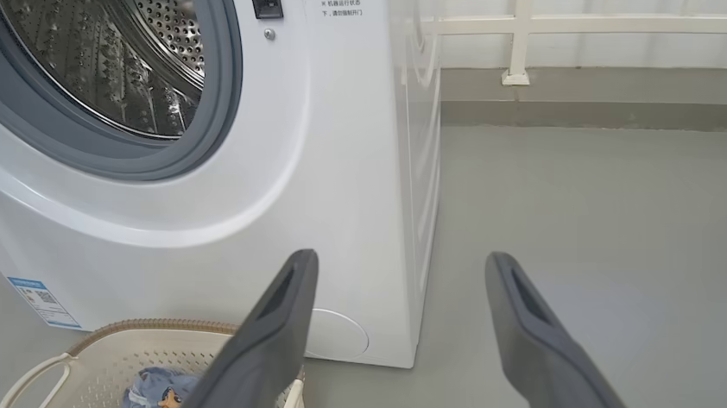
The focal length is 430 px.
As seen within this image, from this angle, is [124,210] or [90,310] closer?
[124,210]

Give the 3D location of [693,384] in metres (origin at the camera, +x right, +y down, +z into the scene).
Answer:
(0.392, 0.215, 0.482)

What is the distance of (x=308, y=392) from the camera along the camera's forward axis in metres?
0.539

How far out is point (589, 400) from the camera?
2.48 inches

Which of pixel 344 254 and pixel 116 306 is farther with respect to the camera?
pixel 116 306

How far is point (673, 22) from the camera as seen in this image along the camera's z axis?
0.924 metres

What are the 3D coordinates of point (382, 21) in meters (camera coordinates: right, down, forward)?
(0.013, -0.122, 0.283)

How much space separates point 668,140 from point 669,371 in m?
0.630

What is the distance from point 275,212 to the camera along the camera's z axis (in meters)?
0.412

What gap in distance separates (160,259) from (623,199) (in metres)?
0.767

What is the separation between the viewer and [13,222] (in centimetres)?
51.2

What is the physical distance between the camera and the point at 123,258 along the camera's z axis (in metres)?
0.506

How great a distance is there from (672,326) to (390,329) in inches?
15.25

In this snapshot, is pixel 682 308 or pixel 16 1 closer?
pixel 16 1

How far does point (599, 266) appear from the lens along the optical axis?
0.645 meters

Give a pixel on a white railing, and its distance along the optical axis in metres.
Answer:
(656, 26), 0.938 metres

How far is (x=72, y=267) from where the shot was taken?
542 mm

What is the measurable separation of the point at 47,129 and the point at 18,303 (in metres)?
0.453
